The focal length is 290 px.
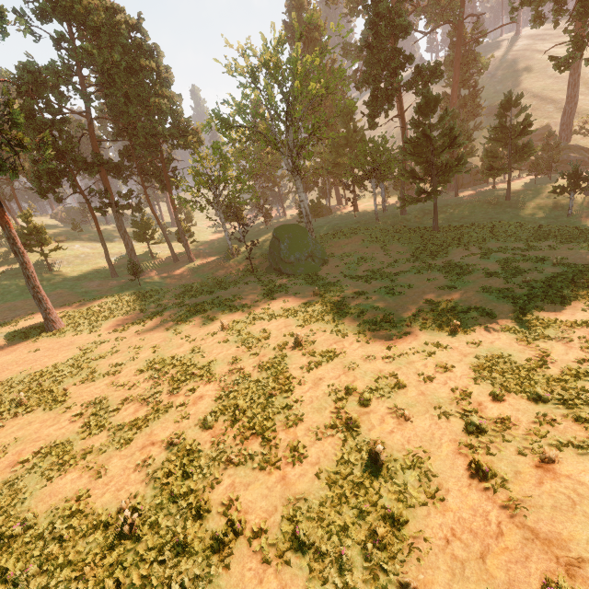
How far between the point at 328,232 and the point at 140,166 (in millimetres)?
27997

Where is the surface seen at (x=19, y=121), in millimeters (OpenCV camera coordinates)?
(-19123, -12012, 20500)

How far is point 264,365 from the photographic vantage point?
16.4 m

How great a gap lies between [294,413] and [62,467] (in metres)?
9.57

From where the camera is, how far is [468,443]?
32.7ft

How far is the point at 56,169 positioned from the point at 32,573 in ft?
125

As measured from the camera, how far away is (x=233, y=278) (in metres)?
36.1

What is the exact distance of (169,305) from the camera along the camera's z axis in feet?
100

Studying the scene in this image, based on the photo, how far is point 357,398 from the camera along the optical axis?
12.9 meters

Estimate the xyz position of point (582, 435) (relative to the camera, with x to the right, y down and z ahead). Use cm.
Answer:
(877, 431, 898)

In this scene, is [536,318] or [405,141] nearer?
[536,318]

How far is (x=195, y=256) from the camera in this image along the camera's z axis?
47.2 metres

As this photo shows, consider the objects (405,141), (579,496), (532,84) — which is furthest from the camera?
(532,84)

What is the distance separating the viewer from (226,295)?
93.9 ft

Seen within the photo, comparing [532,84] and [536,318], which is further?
[532,84]

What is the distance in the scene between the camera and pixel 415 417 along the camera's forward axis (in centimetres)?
1143

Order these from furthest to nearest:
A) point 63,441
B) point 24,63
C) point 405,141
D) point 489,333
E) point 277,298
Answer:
point 24,63
point 405,141
point 277,298
point 489,333
point 63,441

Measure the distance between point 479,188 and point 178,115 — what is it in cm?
4499

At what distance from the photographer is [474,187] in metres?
48.6

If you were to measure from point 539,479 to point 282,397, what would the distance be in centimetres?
923

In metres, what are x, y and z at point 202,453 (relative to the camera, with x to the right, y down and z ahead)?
(-3.59, 6.22, 11.53)

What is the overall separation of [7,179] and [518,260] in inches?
2944
